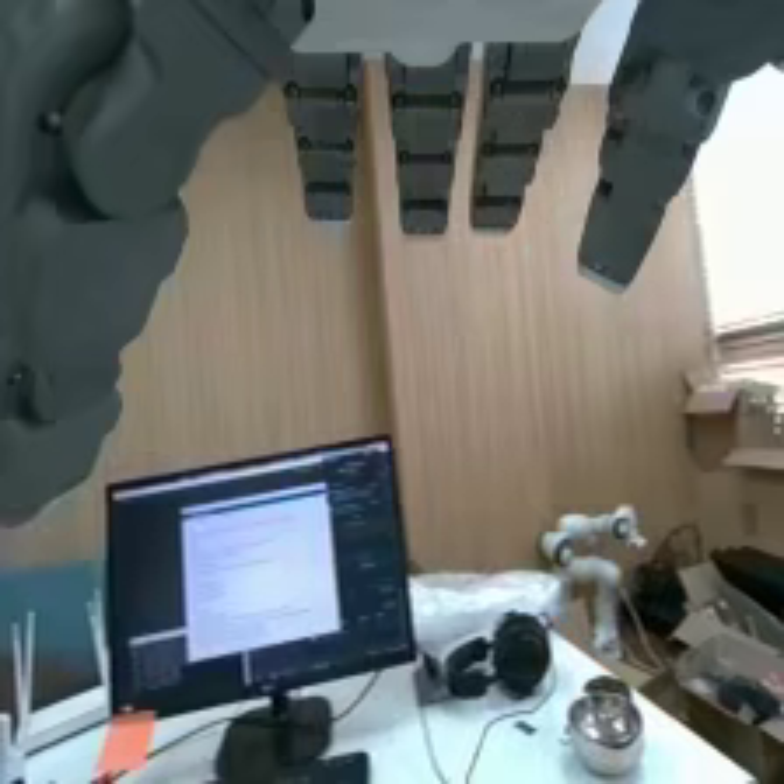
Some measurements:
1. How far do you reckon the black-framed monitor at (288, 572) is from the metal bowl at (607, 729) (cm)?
Around 56.5 centimetres.
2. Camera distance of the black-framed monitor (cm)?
About 89.4 centimetres.
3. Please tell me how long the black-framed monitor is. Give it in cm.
Approximately 53.2 centimetres.
